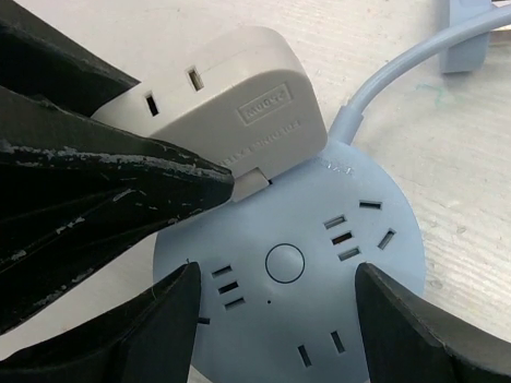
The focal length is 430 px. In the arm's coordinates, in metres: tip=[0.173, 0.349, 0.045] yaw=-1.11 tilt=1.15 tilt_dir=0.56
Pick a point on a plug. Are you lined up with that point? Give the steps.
Plug: at (235, 103)
Where the gripper would land if lowered vertically: (278, 276)
Offset right in the picture ≈ 0.002 m
Offset up in the picture ≈ 0.036 m
Picture right, in the arm's axes = (cos(yaw), sin(yaw)) = (cos(-1.11), sin(-1.11)) = (0.445, -0.896)
Picture up, in the arm's axes = (-sin(yaw), cos(yaw)) = (0.896, 0.445)
Move = offset right × picture right + offset up × picture up = 0.002 × (0.445, -0.896) + 0.036 × (0.896, 0.445) = (0.033, 0.014) m
New position = tip + move = (0.173, 0.349) + (0.033, 0.014) = (0.206, 0.363) m
Distance to move = √(0.033² + 0.014²) = 0.036 m
Lined up (within 0.02 m)? 0.036 ≥ 0.02, so no
